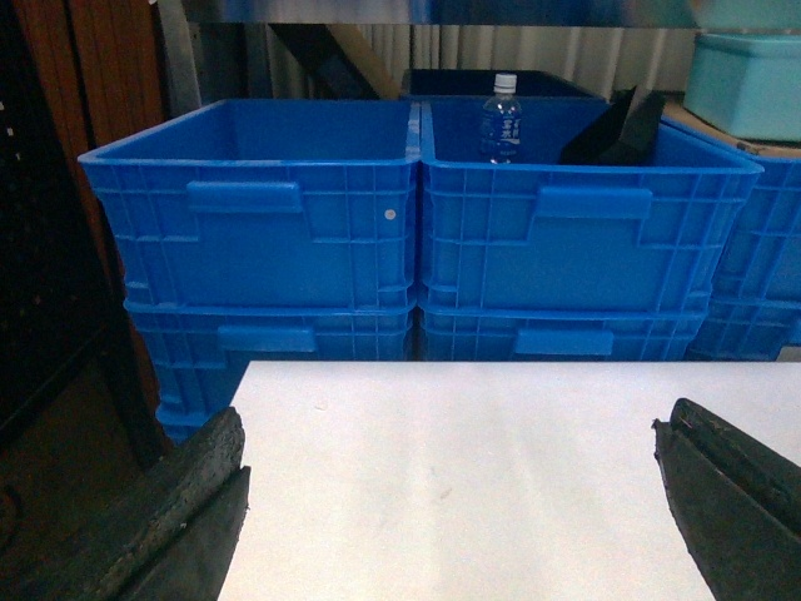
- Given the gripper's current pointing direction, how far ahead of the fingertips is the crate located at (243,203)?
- 370 millimetres.
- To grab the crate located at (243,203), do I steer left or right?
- Left.
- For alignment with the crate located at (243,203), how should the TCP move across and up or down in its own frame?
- 160 millimetres left, 78 millimetres down.
